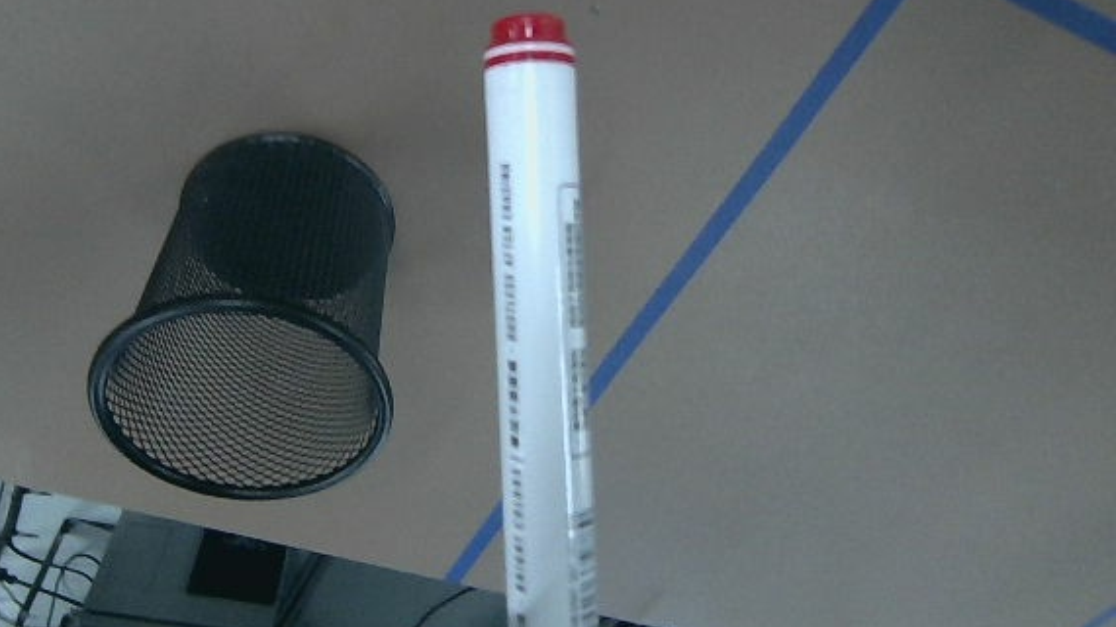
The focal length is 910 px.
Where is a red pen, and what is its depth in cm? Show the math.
Pixel: (535, 330)
Opposite edges: (498, 349), (586, 345)
Size in pixels = √((586 - 498)² + (349 - 345)²) = 88 px
Actual size ≈ 1.3 cm
Depth = focal length × actual size / size in pixels = 910 × 1.3 / 88 = 13.4 cm
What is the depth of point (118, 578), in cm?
150.1
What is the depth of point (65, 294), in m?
0.377
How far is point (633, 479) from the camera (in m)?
0.462
